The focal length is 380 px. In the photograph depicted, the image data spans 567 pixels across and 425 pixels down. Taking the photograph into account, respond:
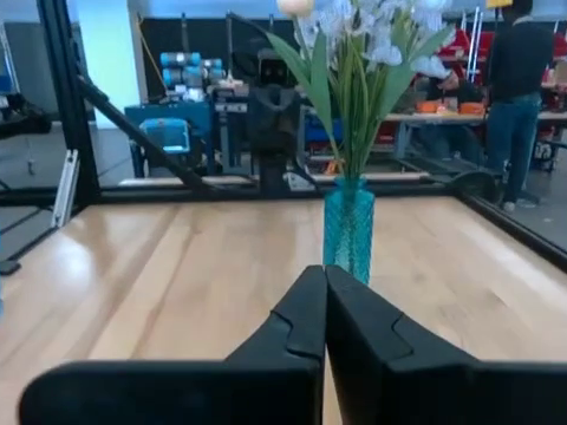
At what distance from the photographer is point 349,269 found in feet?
1.388

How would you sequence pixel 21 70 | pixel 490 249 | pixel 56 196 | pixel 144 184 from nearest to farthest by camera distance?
pixel 490 249, pixel 56 196, pixel 144 184, pixel 21 70

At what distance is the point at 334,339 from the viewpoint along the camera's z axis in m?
0.087

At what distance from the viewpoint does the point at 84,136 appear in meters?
0.702

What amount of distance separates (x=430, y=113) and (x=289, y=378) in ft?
11.199

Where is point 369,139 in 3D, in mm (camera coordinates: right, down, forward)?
(86, -73, 382)

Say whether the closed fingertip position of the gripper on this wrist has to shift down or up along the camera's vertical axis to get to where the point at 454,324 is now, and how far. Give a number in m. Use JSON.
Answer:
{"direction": "down", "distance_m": 0.093}

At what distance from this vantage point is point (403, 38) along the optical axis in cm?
33.1

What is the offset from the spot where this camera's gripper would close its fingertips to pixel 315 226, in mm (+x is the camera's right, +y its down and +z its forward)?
(42, 3, 521)

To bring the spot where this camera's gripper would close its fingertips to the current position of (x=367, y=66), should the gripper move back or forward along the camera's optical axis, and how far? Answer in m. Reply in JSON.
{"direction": "forward", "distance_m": 0.236}

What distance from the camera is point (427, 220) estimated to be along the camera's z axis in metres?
0.649

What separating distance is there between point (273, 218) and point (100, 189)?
35.9 centimetres

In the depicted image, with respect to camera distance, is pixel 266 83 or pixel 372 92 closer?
pixel 372 92

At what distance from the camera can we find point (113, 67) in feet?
15.635

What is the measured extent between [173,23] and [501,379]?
5.299 m

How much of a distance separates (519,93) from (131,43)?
4.268 m

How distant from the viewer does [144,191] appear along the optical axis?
77.6 centimetres

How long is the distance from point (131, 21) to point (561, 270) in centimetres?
525.7

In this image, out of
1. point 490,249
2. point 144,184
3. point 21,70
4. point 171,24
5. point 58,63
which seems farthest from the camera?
point 171,24

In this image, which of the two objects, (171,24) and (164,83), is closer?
(164,83)

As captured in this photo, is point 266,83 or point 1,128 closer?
point 266,83

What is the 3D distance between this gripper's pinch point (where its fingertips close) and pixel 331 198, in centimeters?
30.6

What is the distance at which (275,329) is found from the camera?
0.067 metres

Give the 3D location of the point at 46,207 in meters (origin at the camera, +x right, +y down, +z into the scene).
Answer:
(-0.445, -0.010, 0.716)

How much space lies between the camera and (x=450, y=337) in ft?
1.181

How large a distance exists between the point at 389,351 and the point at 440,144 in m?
3.730

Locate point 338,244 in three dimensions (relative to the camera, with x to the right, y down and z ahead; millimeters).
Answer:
(60, 36, 417)
